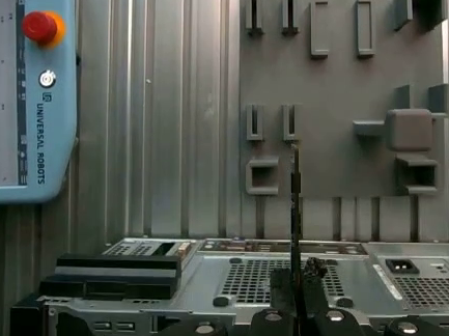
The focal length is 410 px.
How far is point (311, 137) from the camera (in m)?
0.421
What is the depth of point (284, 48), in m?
0.424
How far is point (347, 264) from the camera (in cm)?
34.6
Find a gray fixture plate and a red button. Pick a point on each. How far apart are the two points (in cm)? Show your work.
Gray fixture plate: pixel (339, 81), depth ≈ 42.0 cm
Red button: pixel (39, 27), depth ≈ 38.6 cm
Difference across the image ≈ 29.3 cm
Depth difference = 42.0 - 38.6 = 3.4 cm
Total distance = √(difference across the image² + depth difference²) = √(29.3² + 3.4²) = 29.5 cm
